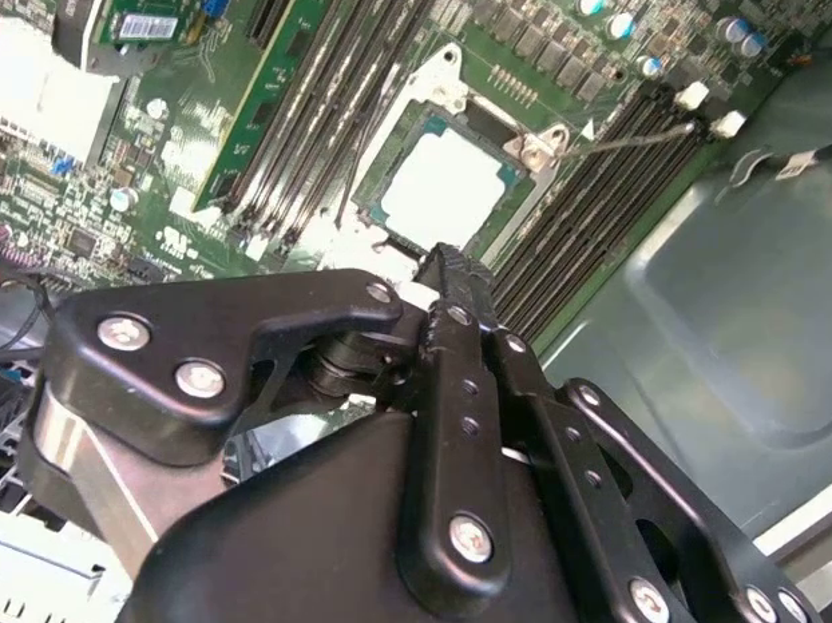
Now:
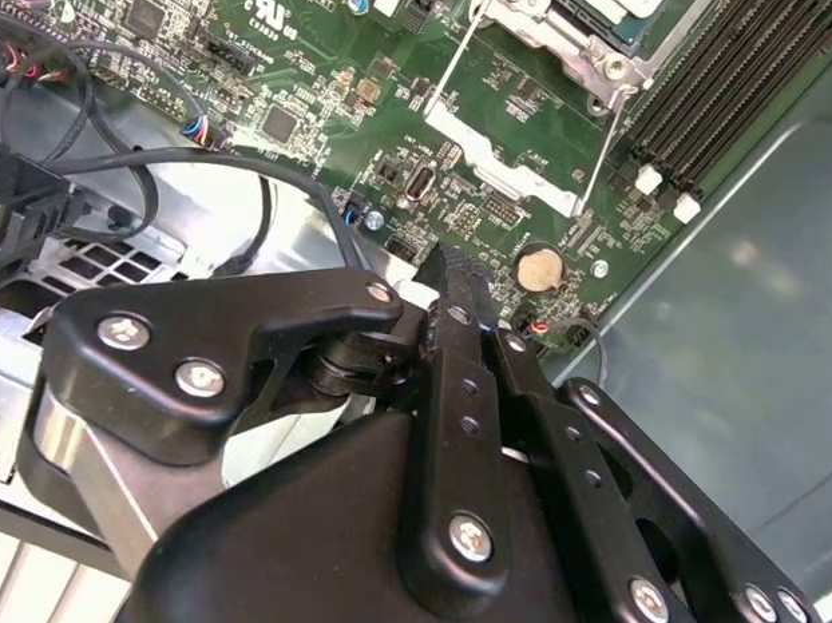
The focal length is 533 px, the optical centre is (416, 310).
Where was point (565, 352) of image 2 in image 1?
hidden
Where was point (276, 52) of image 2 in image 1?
[182, 266]
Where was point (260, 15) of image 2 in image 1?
[168, 242]
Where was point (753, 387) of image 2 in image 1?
hidden
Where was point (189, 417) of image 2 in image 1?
on the gripper
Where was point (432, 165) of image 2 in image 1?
hidden
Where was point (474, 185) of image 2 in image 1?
hidden
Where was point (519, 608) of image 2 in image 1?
on the gripper
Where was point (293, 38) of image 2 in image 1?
[195, 257]
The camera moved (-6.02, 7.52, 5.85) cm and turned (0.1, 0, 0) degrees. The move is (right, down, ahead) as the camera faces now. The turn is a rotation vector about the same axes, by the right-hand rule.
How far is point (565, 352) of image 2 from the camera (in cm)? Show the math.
Match in image 1: hidden, so can't triangulate
Estimated depth ≈ 25.4 cm
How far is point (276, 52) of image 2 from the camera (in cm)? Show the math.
Match in image 1: (182, 266)
Lens distortion: small
With the camera's turn undone = (182, 266) rotated by (-0.1, 0, 0) degrees = (182, 267)
Disparity in y = 267 - 52 = 215 px
Pixels from centre = 267 - 310 = -43 px
Depth = (focal length × move down - pixels from centre × move ahead) / disparity = (533 × 7.52 - (-43) × 5.85) / 215 = (4008.16 - (-251.55)) / 215 = 4259.71 / 215 = 19.8 cm
